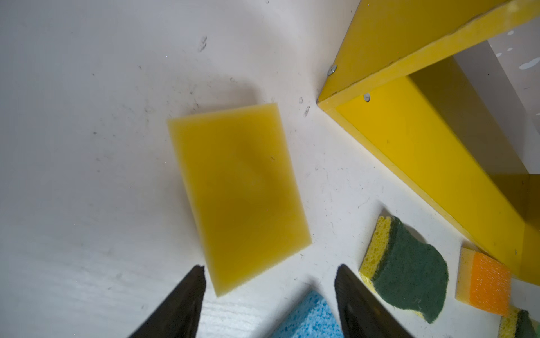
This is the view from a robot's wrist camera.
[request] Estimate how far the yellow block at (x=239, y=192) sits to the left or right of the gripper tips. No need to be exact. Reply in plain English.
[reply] The lateral move that lines the hand up with the yellow block at (x=239, y=192) is 0.02 m left.
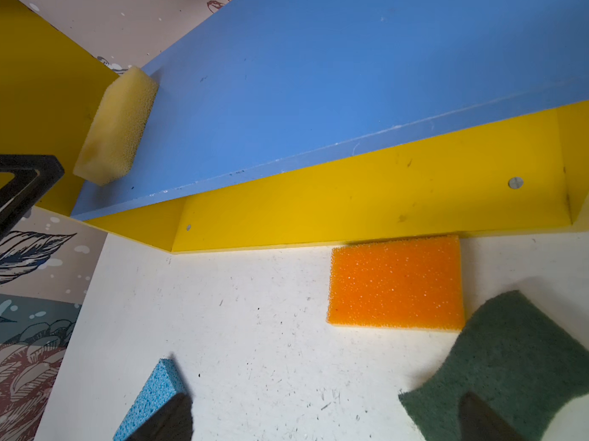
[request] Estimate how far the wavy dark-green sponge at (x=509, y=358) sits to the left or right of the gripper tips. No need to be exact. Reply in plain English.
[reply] The lateral move that lines the hand up with the wavy dark-green sponge at (x=509, y=358) is 0.12 m right.
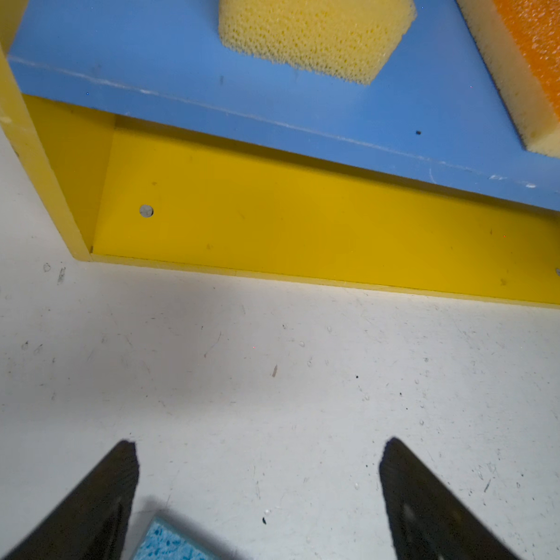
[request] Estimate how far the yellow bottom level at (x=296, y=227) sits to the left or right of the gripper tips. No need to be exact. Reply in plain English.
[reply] The lateral move that lines the hand up with the yellow bottom level at (x=296, y=227) is 0.03 m right.
